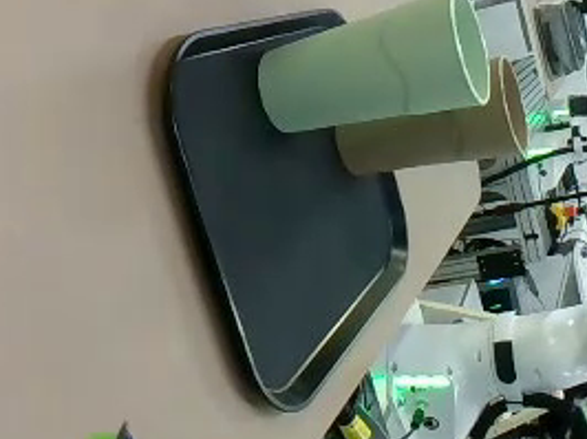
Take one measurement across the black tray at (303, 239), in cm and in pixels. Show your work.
True size ≈ 26.2 cm
Opposite edges: (237, 27), (343, 354)
Apparent size = √((343 - 237)² + (354 - 27)²) = 344 px
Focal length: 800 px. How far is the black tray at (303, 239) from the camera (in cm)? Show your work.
Depth = focal length · true size / apparent size = 800 · 26.2 / 344 = 60.9 cm
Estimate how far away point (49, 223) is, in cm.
36.8
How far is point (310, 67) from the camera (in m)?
0.568
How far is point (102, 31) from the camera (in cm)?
43.5
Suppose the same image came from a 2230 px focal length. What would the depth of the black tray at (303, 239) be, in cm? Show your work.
Depth = focal length · true size / apparent size = 2230 · 26.2 / 344 = 169.8 cm
